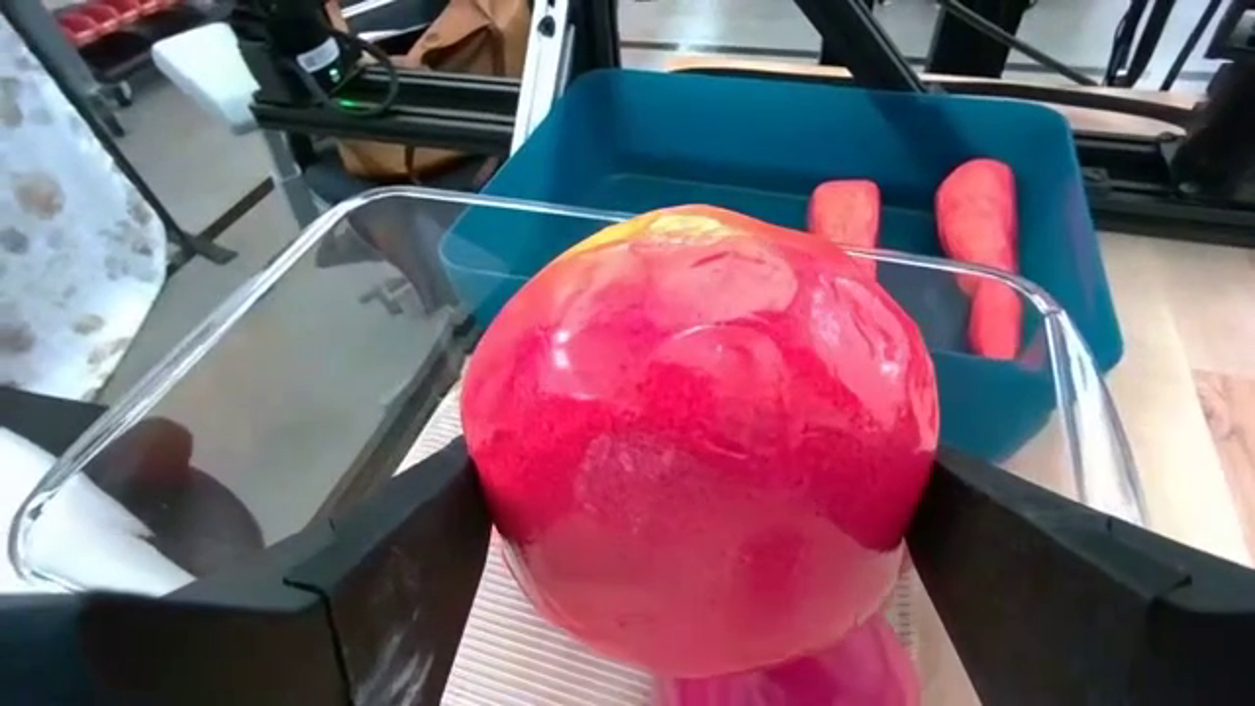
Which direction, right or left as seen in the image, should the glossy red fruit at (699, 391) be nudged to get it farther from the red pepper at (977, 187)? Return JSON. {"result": "left"}
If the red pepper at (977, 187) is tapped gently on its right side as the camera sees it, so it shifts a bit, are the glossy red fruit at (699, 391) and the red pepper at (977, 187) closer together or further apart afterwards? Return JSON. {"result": "closer together"}
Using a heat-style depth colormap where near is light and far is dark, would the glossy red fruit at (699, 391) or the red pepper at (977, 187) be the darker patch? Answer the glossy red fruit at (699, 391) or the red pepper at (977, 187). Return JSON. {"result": "the red pepper"}
